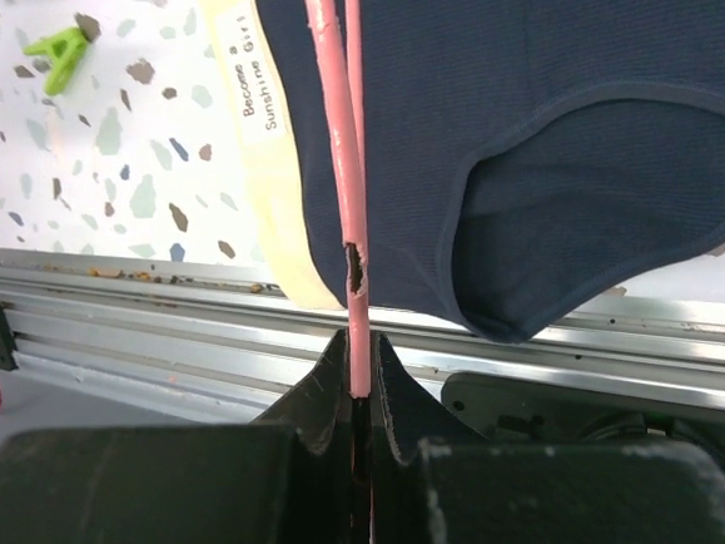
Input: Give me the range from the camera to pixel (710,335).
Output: about 21.3 cm
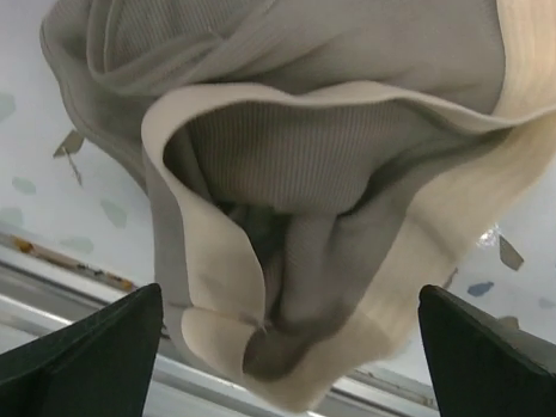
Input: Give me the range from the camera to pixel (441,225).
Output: about 16.9 cm
